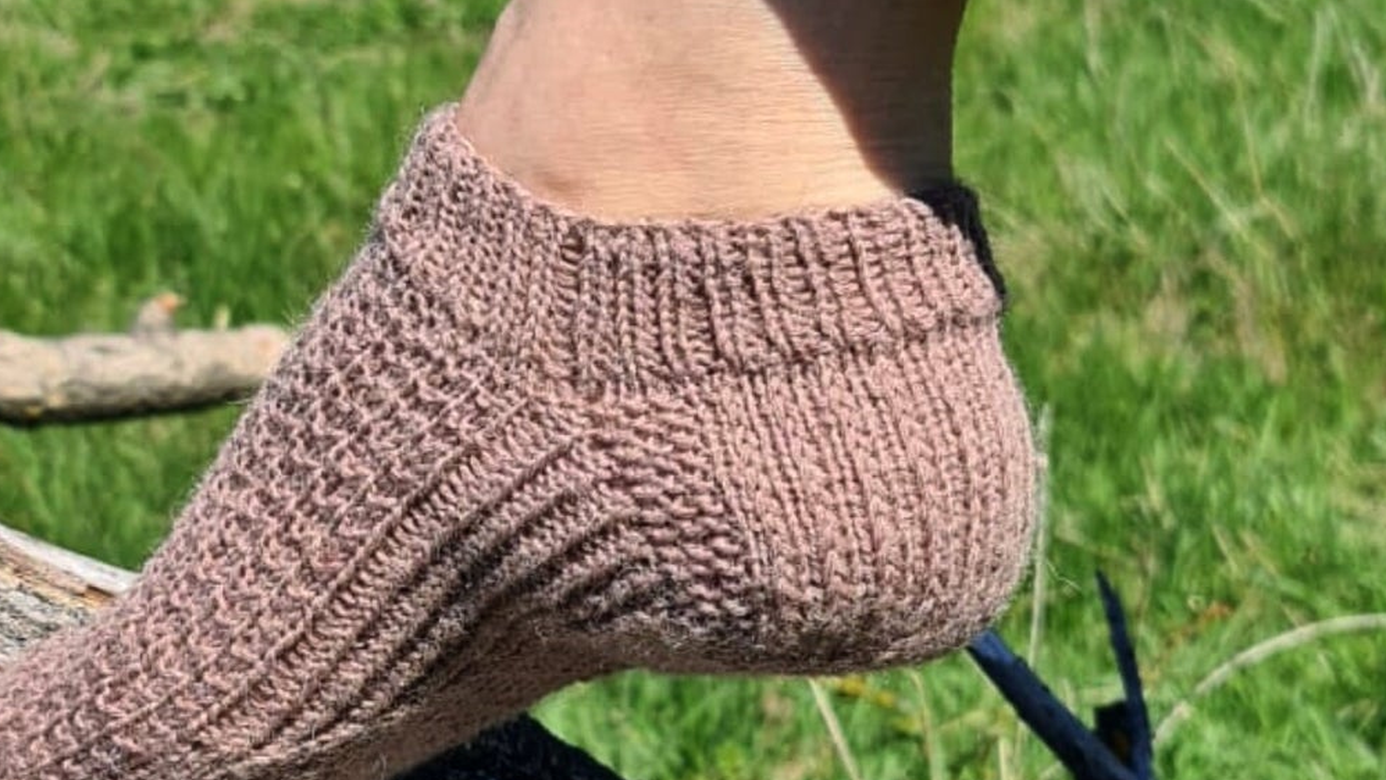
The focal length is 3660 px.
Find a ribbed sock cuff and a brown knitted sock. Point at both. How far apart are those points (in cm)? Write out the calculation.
Ribbed sock cuff: pixel (673, 270), depth ≈ 70.1 cm
Brown knitted sock: pixel (527, 504), depth ≈ 73.1 cm
Offset in the image plane ≈ 5.3 cm
Depth offset = 73.1 - 70.1 = 3.0 cm
Total distance = sqrt(offset in the image plane^2 + depth offset^2) = sqrt(5.3^2 + 3.0^2) = 6.1 cm
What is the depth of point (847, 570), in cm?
72.2
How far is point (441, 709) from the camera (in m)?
0.773
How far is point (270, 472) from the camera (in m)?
0.759
